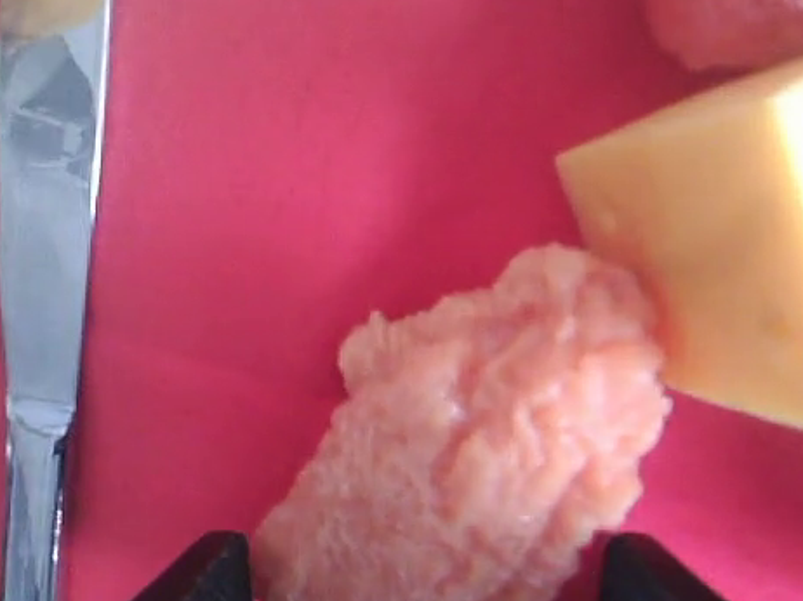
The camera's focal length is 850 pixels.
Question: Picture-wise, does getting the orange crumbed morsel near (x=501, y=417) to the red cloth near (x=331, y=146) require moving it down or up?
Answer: Up.

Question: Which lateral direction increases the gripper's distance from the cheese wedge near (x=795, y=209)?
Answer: Left.

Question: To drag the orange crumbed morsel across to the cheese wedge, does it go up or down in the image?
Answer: Up.

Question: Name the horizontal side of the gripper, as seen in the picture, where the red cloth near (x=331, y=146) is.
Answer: Left.

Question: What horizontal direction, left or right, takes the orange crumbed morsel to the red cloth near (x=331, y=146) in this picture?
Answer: Left.

